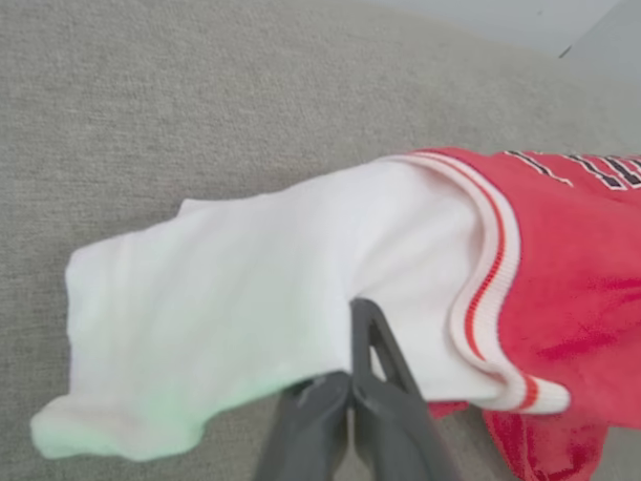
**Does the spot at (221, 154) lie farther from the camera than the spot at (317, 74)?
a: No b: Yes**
a

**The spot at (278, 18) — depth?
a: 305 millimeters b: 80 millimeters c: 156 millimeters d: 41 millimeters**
a

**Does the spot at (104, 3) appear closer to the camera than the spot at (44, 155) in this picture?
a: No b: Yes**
a

